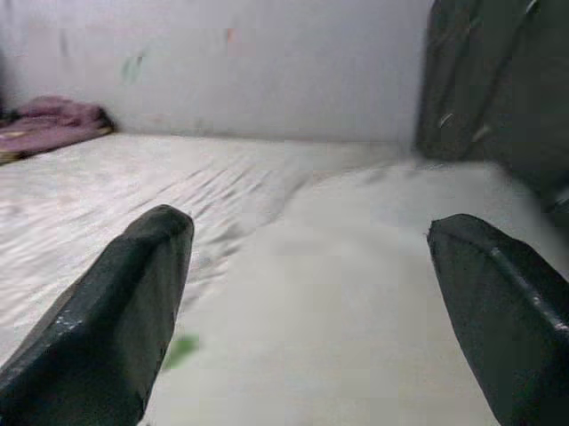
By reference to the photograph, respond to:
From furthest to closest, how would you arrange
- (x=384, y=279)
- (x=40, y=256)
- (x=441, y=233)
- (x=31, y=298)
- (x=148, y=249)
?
(x=40, y=256) → (x=31, y=298) → (x=384, y=279) → (x=441, y=233) → (x=148, y=249)

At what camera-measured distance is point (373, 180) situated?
0.397 metres

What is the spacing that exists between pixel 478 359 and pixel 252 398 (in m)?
0.119

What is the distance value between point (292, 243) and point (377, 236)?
0.257 ft

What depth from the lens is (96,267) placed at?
6.6cm

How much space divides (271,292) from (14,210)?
790 millimetres

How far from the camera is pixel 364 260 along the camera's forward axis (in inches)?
10.83

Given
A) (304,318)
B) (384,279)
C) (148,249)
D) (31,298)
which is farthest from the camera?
(31,298)

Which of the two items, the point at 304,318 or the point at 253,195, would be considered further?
the point at 253,195

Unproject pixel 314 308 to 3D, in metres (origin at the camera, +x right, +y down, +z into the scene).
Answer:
(0.019, 0.061, 0.225)

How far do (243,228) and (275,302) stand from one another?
18.78 inches

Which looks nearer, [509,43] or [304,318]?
[304,318]

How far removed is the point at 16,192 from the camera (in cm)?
88.6

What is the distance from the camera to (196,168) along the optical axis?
3.535 feet

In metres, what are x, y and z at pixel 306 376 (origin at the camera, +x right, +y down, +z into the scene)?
(0.012, 0.085, 0.186)

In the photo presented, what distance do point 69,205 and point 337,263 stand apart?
741 millimetres

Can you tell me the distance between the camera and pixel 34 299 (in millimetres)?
486

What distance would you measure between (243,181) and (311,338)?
2.537 feet

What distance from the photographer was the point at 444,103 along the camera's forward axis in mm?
887

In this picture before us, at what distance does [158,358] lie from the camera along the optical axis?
7.8 cm

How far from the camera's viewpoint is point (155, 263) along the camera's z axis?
0.237 ft

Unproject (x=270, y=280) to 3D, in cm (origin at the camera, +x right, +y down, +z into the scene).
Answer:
(-0.8, 4.6, 23.6)

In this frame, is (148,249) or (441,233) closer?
(148,249)
